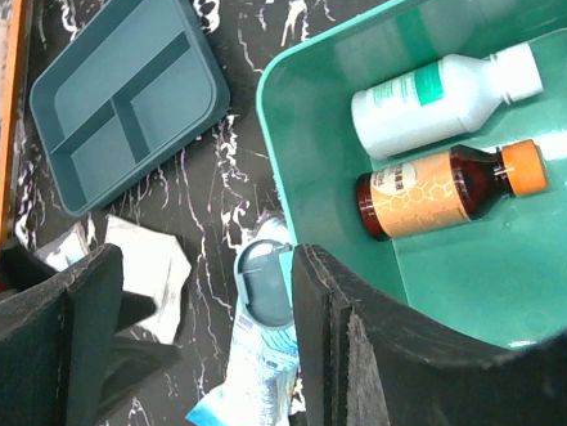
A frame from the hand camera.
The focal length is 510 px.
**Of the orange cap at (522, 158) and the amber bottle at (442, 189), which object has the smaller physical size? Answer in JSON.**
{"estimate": "orange cap"}

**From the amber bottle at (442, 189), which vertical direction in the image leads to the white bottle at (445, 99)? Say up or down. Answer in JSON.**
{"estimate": "up"}

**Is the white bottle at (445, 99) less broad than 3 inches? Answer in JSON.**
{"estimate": true}

